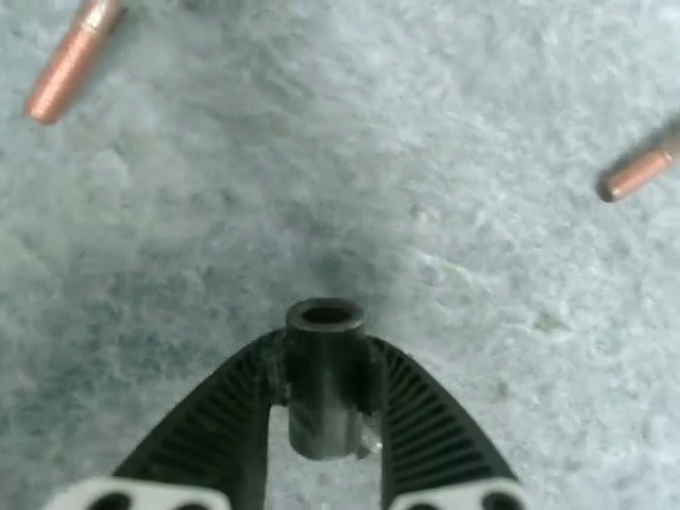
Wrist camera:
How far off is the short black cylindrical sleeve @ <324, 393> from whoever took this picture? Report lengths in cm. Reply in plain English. The z-distance from the camera to the short black cylindrical sleeve @ <324, 393> is 11.3 centimetres.
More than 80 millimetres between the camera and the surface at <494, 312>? yes
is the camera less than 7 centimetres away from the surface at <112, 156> no
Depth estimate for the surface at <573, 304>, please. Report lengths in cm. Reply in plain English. The distance between the lens and the surface at <573, 304> is 17.7 centimetres.
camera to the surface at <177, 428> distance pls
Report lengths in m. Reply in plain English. The depth of the surface at <177, 428> is 0.087 metres.
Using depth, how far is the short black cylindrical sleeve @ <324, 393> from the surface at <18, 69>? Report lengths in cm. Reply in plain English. The segment joining the short black cylindrical sleeve @ <324, 393> and the surface at <18, 69> has a length of 14.1 centimetres.
